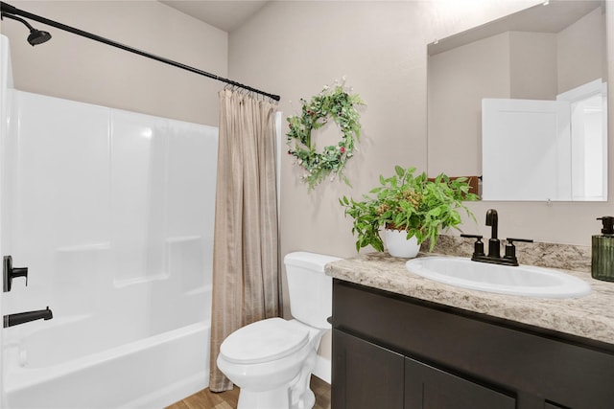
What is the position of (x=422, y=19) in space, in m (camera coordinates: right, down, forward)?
(0.57, -0.91, 1.46)

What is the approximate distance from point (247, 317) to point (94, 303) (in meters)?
1.05

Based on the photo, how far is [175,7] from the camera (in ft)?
7.96

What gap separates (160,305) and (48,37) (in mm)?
1785

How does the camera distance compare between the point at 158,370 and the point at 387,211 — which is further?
the point at 158,370

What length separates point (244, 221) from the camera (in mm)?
1919

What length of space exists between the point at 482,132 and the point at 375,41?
2.59 ft

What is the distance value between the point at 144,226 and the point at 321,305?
4.83ft

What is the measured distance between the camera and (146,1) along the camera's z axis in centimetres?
230

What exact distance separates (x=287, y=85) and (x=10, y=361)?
2.13 meters

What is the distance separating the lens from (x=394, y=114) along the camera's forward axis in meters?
1.56

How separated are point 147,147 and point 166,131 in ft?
0.64

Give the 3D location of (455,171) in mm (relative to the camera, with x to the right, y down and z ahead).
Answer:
(669, -147, 1343)

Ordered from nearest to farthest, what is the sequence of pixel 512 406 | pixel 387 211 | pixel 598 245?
pixel 512 406 < pixel 598 245 < pixel 387 211

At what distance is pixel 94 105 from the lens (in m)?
1.99

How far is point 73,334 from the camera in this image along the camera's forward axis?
190 centimetres

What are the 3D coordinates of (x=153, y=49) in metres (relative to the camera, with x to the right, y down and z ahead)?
(-1.22, -1.23, 2.35)

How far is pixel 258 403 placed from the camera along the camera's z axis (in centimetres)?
139

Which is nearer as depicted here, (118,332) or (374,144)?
(374,144)

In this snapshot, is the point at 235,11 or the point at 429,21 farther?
the point at 235,11

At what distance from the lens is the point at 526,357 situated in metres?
0.69

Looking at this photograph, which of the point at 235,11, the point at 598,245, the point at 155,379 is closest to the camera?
the point at 598,245

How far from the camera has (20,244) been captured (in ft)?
5.74
